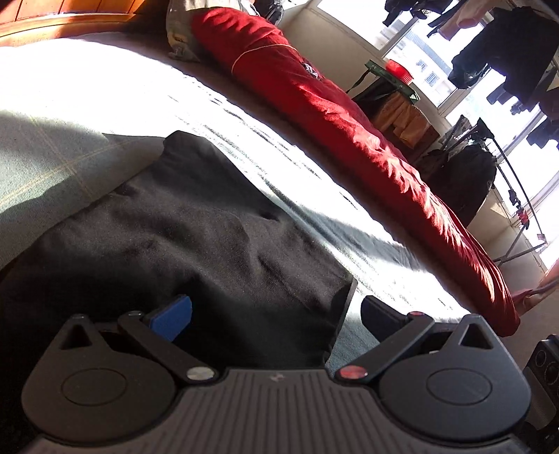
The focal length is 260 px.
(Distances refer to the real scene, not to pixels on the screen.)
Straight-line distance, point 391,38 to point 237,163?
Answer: 226.2 cm
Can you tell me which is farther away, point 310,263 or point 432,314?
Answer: point 432,314
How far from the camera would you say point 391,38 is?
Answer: 158.9 cm
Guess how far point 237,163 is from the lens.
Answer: 35.7 cm
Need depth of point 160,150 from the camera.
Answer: 27.2 cm
